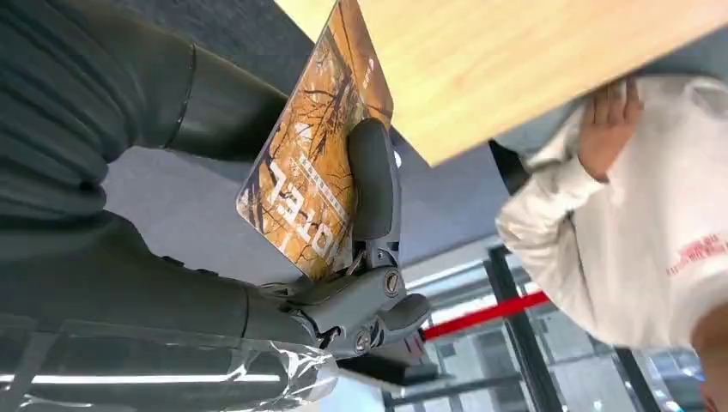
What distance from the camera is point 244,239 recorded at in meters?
2.399

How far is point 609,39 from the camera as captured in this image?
43.1 cm

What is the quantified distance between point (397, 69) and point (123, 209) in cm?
184.9

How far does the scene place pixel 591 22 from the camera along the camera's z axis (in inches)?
15.82

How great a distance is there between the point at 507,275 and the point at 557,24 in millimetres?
3112

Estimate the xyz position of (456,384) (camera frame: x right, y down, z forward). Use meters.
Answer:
(0.708, 1.356, 2.855)

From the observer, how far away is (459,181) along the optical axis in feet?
7.395

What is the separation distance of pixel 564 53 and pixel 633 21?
7.5cm

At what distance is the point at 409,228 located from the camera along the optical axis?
107.98 inches

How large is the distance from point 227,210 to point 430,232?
1.535 m

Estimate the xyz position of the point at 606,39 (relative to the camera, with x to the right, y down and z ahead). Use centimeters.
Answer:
(28.3, -19.9, 43.0)

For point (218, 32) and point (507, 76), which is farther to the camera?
point (218, 32)

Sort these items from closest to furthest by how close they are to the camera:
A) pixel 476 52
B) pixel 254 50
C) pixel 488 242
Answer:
pixel 476 52 → pixel 254 50 → pixel 488 242

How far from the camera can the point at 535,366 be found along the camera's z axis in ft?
8.277

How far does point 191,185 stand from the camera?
69.62 inches

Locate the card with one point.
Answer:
(310, 172)

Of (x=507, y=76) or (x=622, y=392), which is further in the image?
(x=622, y=392)

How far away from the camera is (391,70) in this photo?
15.65 inches
